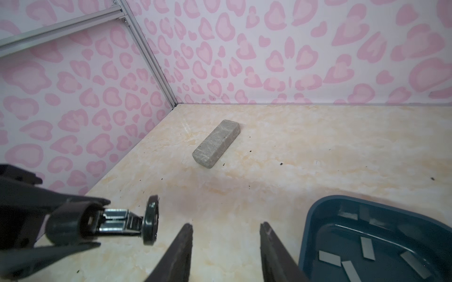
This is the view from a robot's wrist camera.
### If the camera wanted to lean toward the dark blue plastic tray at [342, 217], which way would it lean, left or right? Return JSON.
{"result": "right"}

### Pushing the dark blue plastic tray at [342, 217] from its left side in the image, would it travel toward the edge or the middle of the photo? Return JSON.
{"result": "the edge"}

